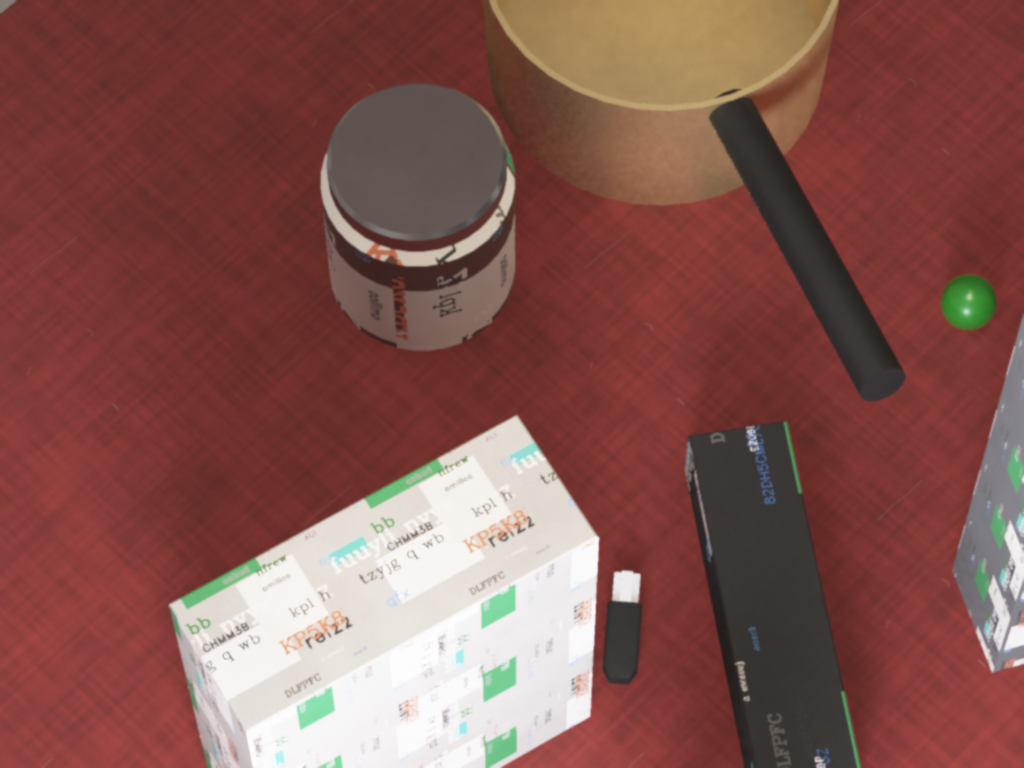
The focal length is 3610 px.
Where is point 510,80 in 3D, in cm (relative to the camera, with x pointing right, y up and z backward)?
(-0.1, 14.3, -169.9)

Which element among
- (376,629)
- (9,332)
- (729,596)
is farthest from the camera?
(9,332)

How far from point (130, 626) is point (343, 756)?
7.56 inches

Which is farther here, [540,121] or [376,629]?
[540,121]

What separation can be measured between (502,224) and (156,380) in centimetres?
18.8

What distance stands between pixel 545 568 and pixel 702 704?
216mm

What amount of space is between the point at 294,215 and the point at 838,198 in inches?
10.27

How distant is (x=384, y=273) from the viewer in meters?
1.626

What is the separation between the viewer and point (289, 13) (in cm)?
177.7

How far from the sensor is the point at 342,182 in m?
1.609

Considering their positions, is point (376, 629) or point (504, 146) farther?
point (504, 146)

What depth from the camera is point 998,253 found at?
171.9 centimetres

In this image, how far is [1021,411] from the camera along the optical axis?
1455 mm

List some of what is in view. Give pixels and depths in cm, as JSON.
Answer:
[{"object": "box", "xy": [405, 624], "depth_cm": 141.7}, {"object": "jar", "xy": [419, 216], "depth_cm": 160.2}]

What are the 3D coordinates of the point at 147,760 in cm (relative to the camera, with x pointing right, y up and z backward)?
(-16.3, -16.8, -161.0)

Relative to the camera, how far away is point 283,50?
176.8cm

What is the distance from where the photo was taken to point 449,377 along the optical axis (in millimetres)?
1691

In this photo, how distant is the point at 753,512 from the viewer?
1.617 metres
